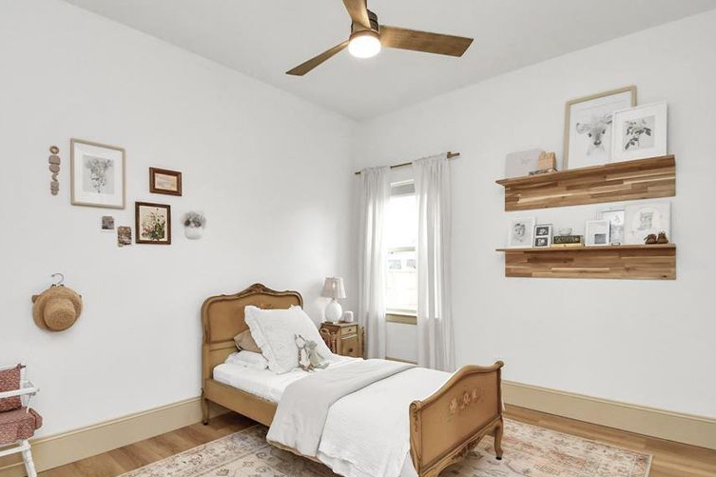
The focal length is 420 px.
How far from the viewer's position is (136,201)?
3187mm

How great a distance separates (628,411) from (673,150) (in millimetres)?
2023

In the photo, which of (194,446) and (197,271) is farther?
(197,271)

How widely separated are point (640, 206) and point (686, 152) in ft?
1.52

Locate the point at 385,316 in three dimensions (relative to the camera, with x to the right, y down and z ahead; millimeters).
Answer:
(311, 910, 4857)

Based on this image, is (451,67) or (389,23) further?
(451,67)

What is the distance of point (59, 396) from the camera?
2682mm

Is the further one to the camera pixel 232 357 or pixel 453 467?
pixel 232 357

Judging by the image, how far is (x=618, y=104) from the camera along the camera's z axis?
11.6 ft

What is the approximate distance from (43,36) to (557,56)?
401 cm

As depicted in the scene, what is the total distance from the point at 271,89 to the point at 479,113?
2111 millimetres

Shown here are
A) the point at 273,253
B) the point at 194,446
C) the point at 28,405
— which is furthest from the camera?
the point at 273,253

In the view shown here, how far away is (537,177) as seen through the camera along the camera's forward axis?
3745mm

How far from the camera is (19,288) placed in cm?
254

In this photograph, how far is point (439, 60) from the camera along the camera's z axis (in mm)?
3804

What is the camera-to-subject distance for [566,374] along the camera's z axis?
367cm

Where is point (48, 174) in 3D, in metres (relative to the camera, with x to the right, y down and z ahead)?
(-2.08, -0.43, 2.71)

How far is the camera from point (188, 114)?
3561 mm

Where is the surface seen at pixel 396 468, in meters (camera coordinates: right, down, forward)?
(0.19, 1.11, 2.00)

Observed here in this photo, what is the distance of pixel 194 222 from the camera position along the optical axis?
11.5 feet

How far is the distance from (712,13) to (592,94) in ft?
2.75

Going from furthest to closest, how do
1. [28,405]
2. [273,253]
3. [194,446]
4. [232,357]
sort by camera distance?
[273,253] > [232,357] > [194,446] > [28,405]

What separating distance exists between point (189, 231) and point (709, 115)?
159 inches
